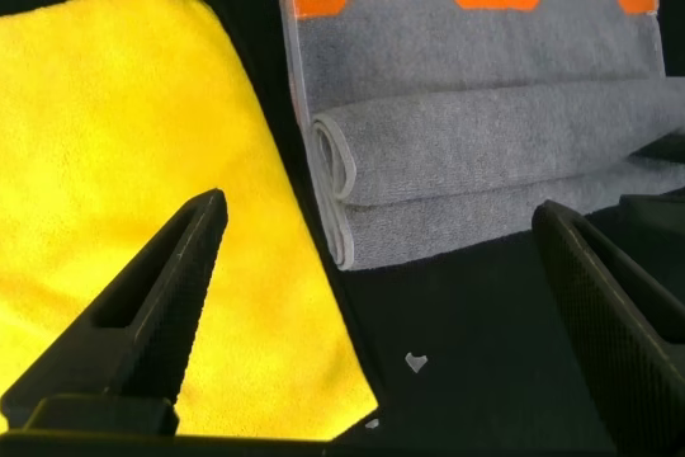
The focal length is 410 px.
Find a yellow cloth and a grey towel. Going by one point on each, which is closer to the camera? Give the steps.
Yellow cloth: pixel (100, 118), depth ≈ 20.8 cm
Grey towel: pixel (430, 145), depth ≈ 23.1 cm
Comparison: 20.8 < 23.1
Answer: yellow cloth
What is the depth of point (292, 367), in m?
0.232
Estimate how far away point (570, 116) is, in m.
0.266
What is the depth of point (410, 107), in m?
0.231
